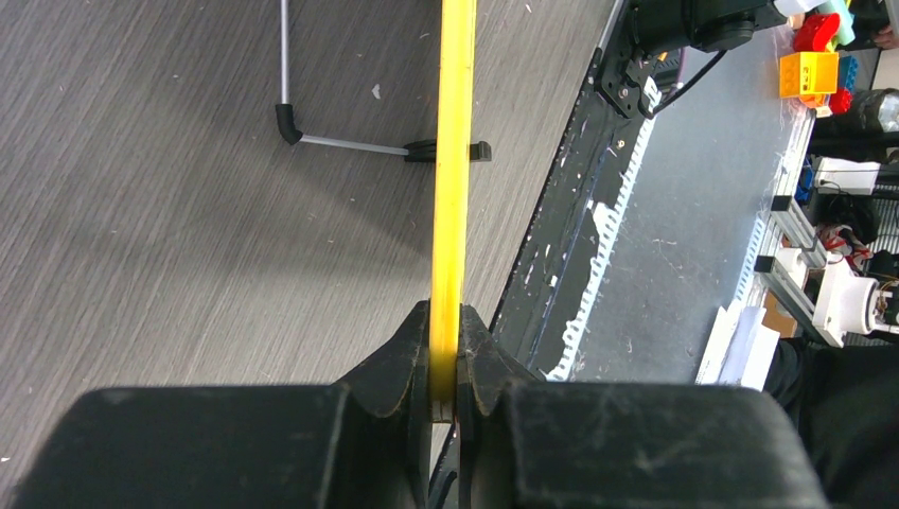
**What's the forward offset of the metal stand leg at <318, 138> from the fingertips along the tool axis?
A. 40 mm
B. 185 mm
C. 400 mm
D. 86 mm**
B

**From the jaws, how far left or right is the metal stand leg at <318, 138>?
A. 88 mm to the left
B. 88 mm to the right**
A

